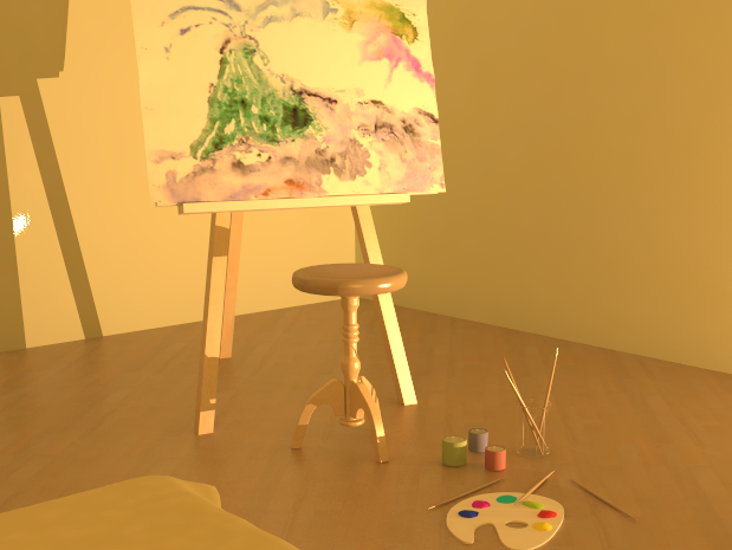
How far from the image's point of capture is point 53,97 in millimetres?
4604

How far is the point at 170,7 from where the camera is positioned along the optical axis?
3.37m

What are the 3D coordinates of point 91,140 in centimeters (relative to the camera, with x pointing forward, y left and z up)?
(474, 122, 60)

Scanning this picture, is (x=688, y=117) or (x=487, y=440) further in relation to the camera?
(x=688, y=117)

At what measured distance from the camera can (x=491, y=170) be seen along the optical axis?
4.94 metres

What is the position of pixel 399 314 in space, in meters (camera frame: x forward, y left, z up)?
(5.33, -0.17, -0.20)

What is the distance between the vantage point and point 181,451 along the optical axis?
3.22 metres

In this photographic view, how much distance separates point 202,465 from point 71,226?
1987mm

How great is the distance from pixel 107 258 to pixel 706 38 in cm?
276

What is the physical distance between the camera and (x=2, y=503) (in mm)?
2811

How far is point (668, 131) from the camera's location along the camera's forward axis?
4.17 meters

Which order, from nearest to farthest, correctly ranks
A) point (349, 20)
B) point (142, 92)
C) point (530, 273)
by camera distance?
1. point (142, 92)
2. point (349, 20)
3. point (530, 273)

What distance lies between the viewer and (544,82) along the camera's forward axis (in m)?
4.64

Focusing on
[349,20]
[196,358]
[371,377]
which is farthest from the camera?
[196,358]

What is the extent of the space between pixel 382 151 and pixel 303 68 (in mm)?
391

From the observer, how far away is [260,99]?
137 inches

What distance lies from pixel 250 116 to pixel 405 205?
81.6 inches

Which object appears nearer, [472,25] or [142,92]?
[142,92]

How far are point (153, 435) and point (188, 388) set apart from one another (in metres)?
0.58

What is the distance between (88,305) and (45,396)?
1.01 metres

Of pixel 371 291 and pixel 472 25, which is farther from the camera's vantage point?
pixel 472 25

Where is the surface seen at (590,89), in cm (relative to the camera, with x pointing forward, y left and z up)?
(445, -95, 79)

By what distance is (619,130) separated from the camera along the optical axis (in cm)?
436
